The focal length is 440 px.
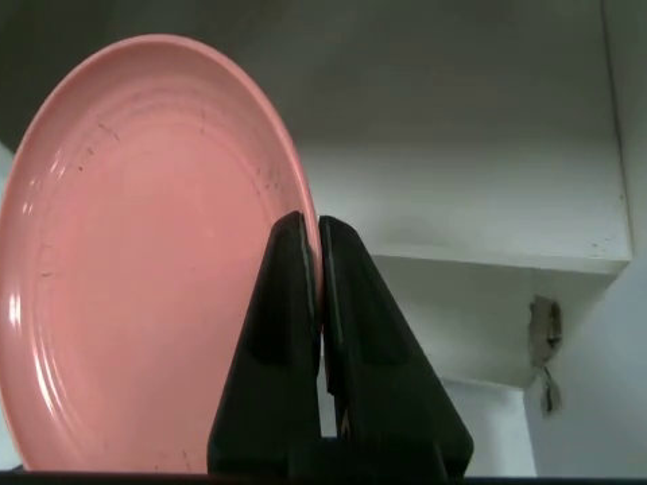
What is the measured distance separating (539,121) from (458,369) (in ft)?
1.030

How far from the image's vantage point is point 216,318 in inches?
5.71

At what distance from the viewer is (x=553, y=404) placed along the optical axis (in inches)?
15.96

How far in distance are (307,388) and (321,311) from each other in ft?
0.083

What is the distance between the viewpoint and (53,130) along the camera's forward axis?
0.537ft

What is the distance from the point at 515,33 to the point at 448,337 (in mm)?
337

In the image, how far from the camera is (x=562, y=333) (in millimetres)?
401

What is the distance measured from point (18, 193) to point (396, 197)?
233 millimetres

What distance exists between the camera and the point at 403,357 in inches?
3.33

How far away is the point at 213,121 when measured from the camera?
142 mm

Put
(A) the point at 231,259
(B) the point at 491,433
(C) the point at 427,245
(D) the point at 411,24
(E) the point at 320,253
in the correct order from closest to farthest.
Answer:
1. (E) the point at 320,253
2. (A) the point at 231,259
3. (C) the point at 427,245
4. (D) the point at 411,24
5. (B) the point at 491,433

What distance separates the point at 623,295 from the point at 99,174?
27.6 centimetres

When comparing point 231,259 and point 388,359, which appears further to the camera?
point 231,259

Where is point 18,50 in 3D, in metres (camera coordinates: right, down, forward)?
(-0.410, -0.259, 0.548)

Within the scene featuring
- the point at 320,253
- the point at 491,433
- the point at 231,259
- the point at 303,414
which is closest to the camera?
the point at 303,414

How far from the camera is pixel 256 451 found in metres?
0.066

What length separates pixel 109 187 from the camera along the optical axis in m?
0.168

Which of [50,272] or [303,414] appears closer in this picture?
[303,414]

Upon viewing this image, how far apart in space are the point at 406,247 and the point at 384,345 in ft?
0.722

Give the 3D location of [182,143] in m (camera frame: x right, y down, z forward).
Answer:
(-0.050, -0.035, 0.150)

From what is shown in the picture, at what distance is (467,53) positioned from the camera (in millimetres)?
385

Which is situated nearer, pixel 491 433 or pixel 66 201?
pixel 66 201

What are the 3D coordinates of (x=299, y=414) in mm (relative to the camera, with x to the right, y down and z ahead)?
(-4, 29, 73)
